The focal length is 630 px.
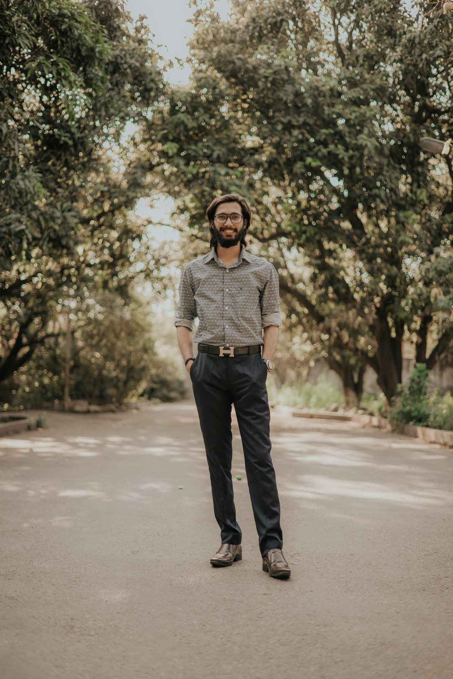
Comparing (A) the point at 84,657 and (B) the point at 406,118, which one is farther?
(B) the point at 406,118

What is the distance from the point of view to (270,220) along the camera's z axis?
16.2 m

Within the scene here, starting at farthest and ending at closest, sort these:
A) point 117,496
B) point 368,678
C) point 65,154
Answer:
point 65,154 > point 117,496 > point 368,678

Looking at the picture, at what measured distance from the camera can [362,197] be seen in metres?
13.6

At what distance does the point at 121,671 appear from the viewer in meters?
2.43

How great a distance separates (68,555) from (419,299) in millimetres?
10964

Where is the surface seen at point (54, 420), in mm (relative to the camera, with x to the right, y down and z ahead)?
(-4622, 2178, 16969)

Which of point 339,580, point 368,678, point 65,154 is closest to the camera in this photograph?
point 368,678

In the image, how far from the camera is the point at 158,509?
5.55 meters

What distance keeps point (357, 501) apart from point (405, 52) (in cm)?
1019

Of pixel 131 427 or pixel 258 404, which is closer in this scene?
pixel 258 404

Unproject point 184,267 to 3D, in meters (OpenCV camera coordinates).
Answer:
(-0.27, -0.47, 4.09)

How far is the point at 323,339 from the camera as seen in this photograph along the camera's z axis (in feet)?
64.2

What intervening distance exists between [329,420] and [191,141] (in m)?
9.64

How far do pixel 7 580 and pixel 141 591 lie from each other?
2.59 ft

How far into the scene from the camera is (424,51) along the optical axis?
12.5 m

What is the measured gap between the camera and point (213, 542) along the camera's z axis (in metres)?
4.41

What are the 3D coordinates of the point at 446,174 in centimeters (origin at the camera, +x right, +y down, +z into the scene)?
(574, -430, 1642)

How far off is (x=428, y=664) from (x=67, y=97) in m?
9.70

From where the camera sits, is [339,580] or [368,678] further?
[339,580]

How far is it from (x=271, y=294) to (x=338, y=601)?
1.83 meters

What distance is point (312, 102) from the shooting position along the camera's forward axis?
1300cm

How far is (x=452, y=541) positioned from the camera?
14.6ft
